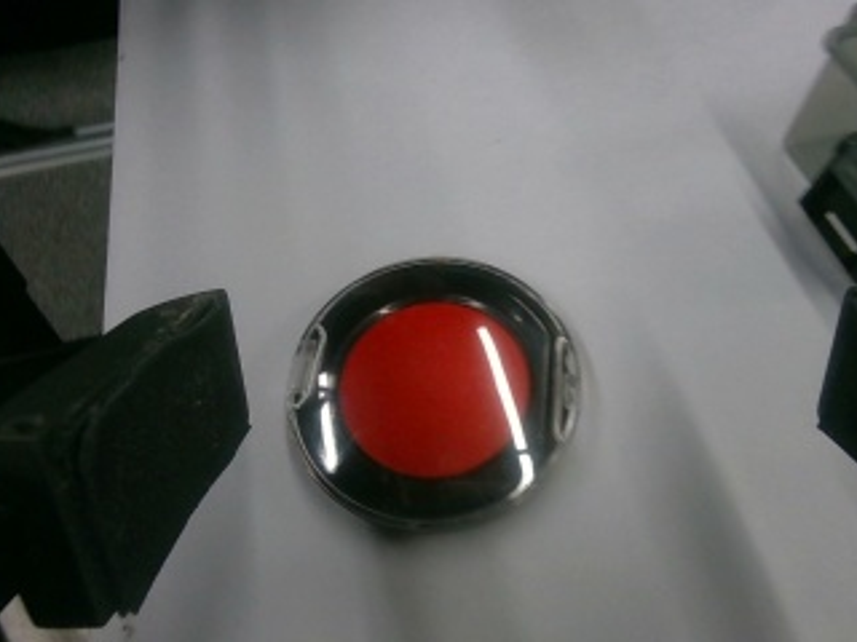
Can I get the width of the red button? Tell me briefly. Approximately 4.0 centimetres.
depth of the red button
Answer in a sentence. I'd say 12.3 centimetres.
